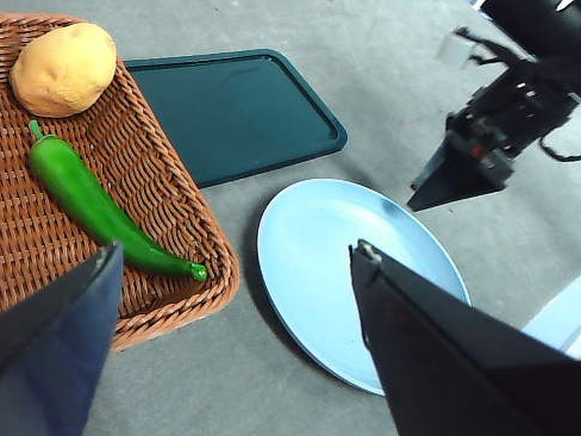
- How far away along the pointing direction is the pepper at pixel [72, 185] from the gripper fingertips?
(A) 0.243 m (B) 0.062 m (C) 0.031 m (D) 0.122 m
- (A)
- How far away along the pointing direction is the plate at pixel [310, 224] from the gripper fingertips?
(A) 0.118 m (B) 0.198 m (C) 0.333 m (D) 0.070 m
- (C)
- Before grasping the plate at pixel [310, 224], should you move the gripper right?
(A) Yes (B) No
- (A)
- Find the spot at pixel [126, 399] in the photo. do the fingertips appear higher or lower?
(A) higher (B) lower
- (A)
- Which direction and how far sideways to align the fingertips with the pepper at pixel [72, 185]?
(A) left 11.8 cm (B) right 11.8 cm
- (A)
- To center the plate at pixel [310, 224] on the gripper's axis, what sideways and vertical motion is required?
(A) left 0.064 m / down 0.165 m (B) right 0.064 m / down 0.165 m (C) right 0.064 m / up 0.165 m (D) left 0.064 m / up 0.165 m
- (B)
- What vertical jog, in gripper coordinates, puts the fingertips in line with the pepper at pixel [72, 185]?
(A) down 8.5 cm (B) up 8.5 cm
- (A)
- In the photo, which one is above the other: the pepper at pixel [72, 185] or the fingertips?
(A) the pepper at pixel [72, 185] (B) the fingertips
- (A)
